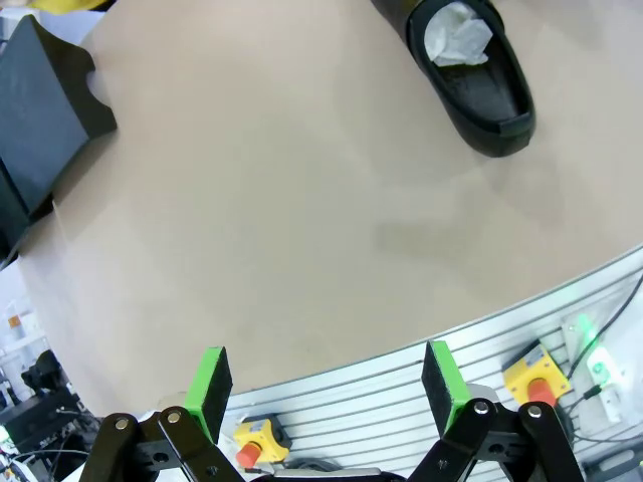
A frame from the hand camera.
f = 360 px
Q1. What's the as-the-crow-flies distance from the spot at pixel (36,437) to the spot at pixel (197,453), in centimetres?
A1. 276.7 centimeters or so.

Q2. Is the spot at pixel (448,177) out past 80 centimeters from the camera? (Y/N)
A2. N

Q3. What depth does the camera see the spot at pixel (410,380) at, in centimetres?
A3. It's 52.7 centimeters away.

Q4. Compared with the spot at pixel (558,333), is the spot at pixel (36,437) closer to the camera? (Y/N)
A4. N

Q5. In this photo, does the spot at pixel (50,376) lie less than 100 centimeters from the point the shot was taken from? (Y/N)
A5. N

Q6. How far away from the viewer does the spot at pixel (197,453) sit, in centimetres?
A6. Approximately 7.8 centimeters.

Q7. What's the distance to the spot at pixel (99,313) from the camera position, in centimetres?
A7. I'd say 52.7 centimeters.

